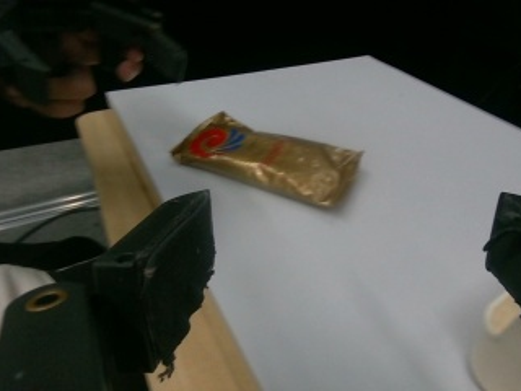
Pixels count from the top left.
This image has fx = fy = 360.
**Question:** How long is the crinkled golden packet at x=302, y=168 in reality?
**Answer:** 0.191 metres

